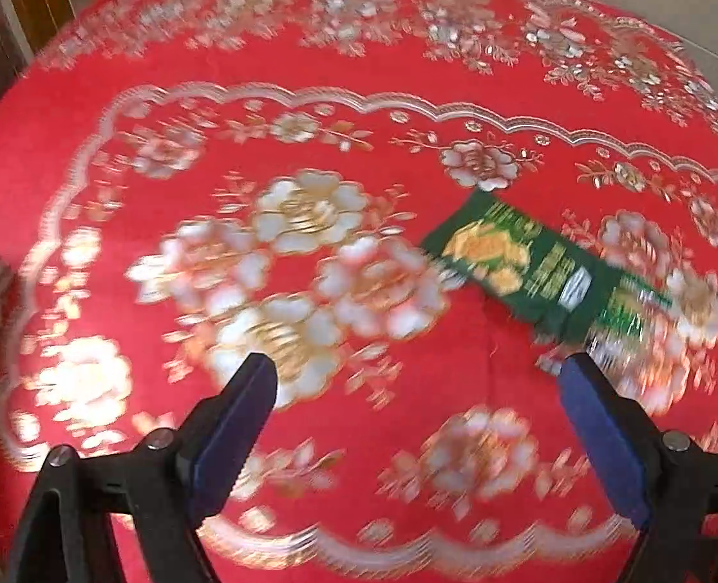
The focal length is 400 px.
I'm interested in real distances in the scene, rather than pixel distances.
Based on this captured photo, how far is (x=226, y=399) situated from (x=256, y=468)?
0.09 m

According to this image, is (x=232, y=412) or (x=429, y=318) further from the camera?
(x=429, y=318)

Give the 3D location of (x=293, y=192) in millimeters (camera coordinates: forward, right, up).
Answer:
(215, -38, 54)

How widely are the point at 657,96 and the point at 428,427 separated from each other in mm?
379

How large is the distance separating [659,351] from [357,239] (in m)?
0.19

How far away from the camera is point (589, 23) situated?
0.32 meters

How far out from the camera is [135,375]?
173 millimetres

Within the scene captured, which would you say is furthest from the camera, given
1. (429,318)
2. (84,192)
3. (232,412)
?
(84,192)

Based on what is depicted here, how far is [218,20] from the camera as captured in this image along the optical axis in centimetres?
29.1

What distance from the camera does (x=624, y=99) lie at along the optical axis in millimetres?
264

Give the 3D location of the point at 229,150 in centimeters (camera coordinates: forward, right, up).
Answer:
(22.6, -8.3, 8.5)

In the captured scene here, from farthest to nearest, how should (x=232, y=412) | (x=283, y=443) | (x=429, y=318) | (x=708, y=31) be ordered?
(x=708, y=31)
(x=429, y=318)
(x=283, y=443)
(x=232, y=412)

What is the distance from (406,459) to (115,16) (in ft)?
1.69

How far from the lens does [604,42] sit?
0.31 m

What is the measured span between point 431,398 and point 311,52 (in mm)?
262

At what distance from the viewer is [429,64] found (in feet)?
0.87

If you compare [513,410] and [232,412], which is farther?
[513,410]

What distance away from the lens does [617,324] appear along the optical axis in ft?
0.54

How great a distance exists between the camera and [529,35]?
295 millimetres

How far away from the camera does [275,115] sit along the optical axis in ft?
0.78

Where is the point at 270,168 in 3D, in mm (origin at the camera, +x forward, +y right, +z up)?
(222, -53, 70)

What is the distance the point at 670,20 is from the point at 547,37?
303 millimetres

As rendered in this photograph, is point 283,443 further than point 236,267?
No
